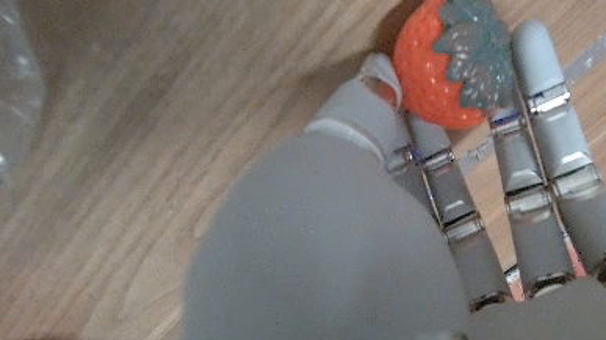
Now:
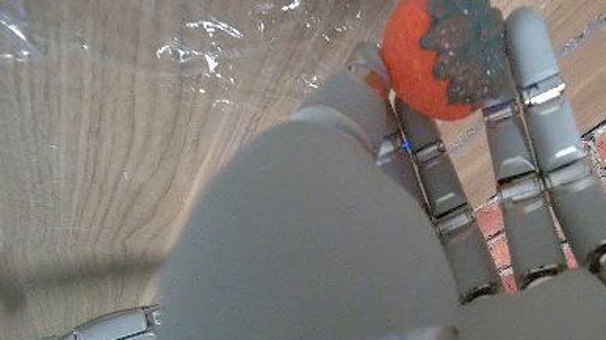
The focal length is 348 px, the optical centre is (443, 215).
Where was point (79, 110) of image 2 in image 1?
out of view
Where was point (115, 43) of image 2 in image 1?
out of view
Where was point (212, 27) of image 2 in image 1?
out of view
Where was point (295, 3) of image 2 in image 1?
out of view
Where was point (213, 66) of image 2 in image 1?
out of view
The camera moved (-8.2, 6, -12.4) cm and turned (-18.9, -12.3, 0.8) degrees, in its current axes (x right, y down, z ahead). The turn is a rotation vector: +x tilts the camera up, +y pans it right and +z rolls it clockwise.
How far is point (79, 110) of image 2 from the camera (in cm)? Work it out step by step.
Same point in image 1: out of view, so can't triangulate
Depth by eye ~ 19.5 cm
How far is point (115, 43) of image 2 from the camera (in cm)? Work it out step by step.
Same point in image 1: out of view, so can't triangulate
Depth by eye ~ 17.1 cm
